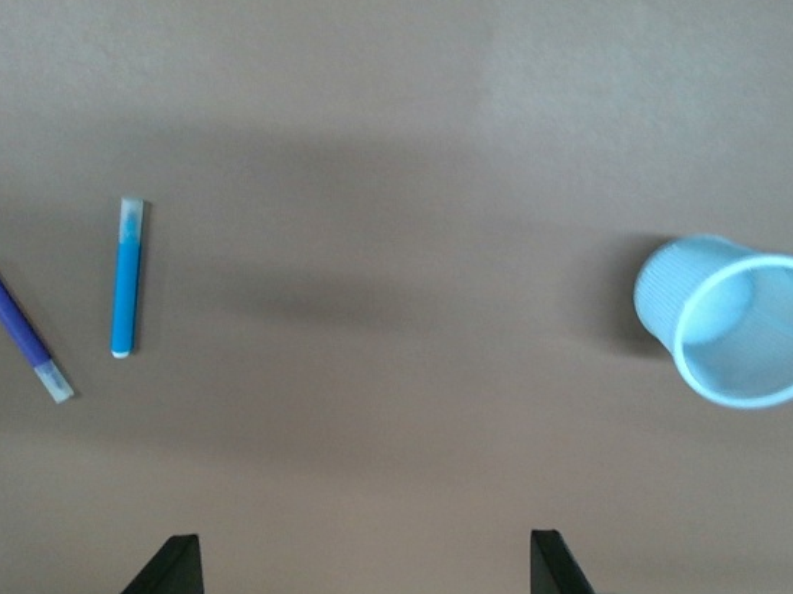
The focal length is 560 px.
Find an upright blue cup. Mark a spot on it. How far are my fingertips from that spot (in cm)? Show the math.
Where the fingertips would meet: at (367, 541), depth: about 16.4 cm
Upright blue cup: at (740, 322), depth: about 39.5 cm
Forward = object depth - fingertip depth = 39.5 - 16.4 = 23.1 cm
Right of the fingertips: about 25.0 cm
Down from the fingertips: about -7.1 cm
Distance = sqrt(forward^2 + right^2 + down^2) = sqrt(23.1^2 + 25.0^2 + (-7.1)^2) = 34.8 cm
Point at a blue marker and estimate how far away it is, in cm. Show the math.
Position in the image: (126, 278)
Opposite edges: (120, 358), (134, 199)
Span in the image = sqrt((134 - 120)^2 + (358 - 199)^2) = 160 px
True span: about 13.1 cm
Distance from the camera = focal length * true span / span in the image = 560 * 13.1 / 160 = 45.9 cm
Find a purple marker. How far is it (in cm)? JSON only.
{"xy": [20, 330], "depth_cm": 46.2}
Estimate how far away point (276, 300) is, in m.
0.437
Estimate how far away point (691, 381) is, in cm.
33.6
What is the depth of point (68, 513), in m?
0.541
